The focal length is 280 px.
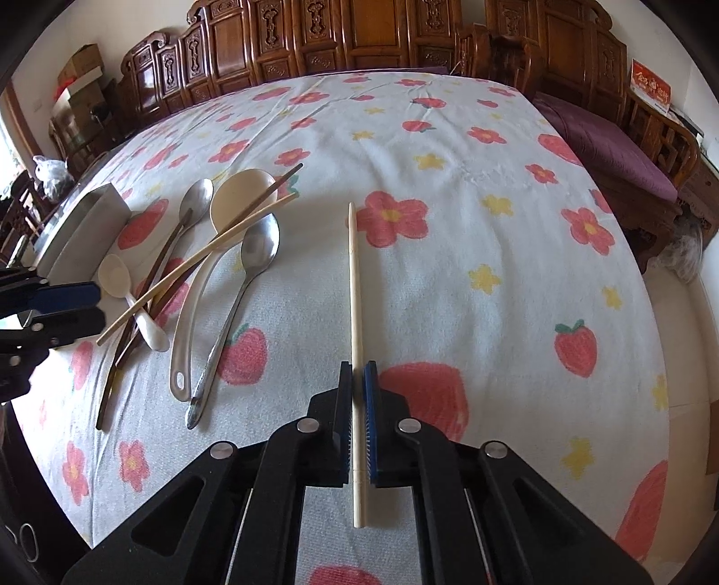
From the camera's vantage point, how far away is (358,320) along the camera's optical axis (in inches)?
5.61

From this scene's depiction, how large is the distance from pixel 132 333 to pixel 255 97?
1.673 feet

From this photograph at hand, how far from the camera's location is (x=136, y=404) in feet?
0.423

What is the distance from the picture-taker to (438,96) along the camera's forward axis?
1.035 ft

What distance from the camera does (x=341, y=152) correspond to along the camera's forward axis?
23.7cm

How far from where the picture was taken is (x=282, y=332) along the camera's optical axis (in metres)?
0.146

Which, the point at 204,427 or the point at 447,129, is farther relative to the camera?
the point at 447,129

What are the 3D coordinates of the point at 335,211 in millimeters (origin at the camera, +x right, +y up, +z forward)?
(-16, 66, 191)

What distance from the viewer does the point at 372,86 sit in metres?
0.363

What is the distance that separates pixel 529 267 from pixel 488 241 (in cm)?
3.2

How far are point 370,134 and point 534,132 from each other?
0.721ft

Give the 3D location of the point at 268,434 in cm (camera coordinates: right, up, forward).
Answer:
(-4.3, -6.3, 11.8)

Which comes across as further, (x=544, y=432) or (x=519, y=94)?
(x=519, y=94)

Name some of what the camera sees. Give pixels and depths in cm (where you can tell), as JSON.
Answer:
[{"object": "purple cushion", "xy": [602, 149]}, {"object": "white tablecloth", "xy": [449, 279], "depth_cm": 15.2}]

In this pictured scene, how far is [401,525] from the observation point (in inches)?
3.57

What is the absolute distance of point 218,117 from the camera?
38.9cm

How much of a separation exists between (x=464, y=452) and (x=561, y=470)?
0.080 metres

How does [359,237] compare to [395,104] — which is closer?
[359,237]
